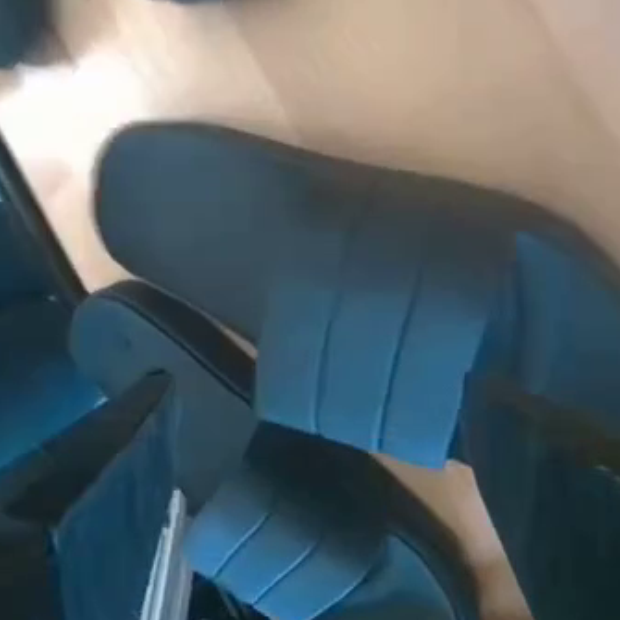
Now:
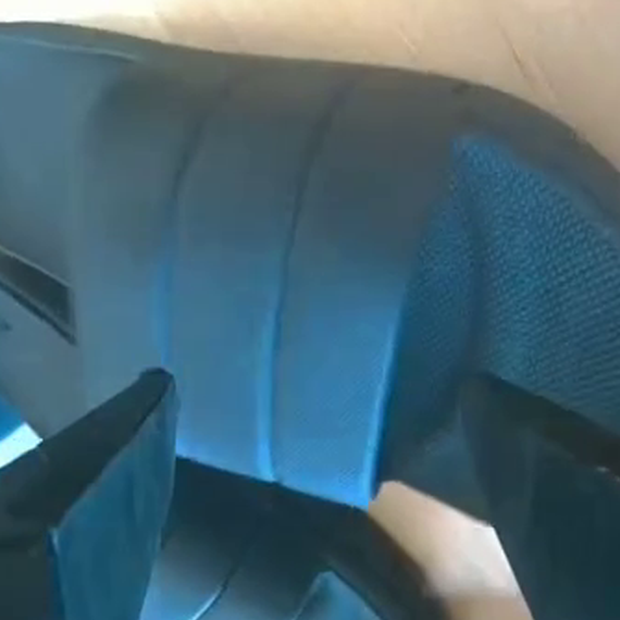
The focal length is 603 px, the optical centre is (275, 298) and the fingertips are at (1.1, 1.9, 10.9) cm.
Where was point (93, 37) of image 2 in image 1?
[260, 144]
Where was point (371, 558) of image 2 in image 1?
[425, 530]
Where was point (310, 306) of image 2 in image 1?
[421, 338]
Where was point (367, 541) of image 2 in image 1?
[419, 516]
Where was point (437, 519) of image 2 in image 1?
[471, 500]
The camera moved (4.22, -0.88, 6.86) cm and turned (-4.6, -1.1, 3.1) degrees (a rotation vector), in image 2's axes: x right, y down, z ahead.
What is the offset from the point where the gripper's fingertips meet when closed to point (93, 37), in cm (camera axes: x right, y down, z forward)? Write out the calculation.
Same point in image 1: (260, 144)
Lens distortion: small
With the camera's turn undone = (260, 144) rotated by (4.6, 1.1, -3.1) degrees = (262, 92)
Parallax in x = 262 - 93 = 169 px
Pixels from centre = 262 - 275 = -13 px
Depth = (focal length * move right - pixels from centre * move ahead) / parallax = (603 * 4.22 - (-13) * 6.86) / 169 = (2544.66 - (-89.18)) / 169 = 2633.84 / 169 = 15.6 cm
Right of the camera = (x - centre x) * depth / focal length = (93 - 275) * 15.6 / 603 = -4.7 cm
Down from the camera = (y - centre y) * depth / focal length = (37 - 298) * 15.6 / 603 = -6.8 cm
From the fingertips = (right, down, depth) - fingertips = (-4.7, -6.8, 15.6) - (1.1, 1.9, 10.9) = (-5.8, -8.7, 4.7) cm
Is that point where the fingertips would close? no
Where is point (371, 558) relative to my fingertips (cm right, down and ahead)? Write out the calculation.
Same point in image 1: (425, 530)
Lens distortion: small
With the camera's turn undone = (425, 530) rotated by (4.6, 1.1, -3.1) degrees = (444, 469)
Parallax in y = 469 - 558 = -89 px
Pixels from centre = 469 - 298 = 171 px
Depth = (focal length * move down - pixels from centre * move ahead) / parallax = (603 * (-0.88) - 171 * 6.86) / (-89) = (-530.64 - 1173.06) / (-89) = -1703.7 / (-89) = 19.1 cm
Right of the camera = (x - centre x) * depth / focal length = (371 - 275) * 19.1 / 603 = 3.0 cm
Down from the camera = (y - centre y) * depth / focal length = (558 - 298) * 19.1 / 603 = 8.2 cm
From the fingertips = (right, down, depth) - fingertips = (3.0, 8.2, 19.1) - (1.1, 1.9, 10.9) = (1.9, 6.3, 8.2) cm
Is that point where the fingertips would close? no
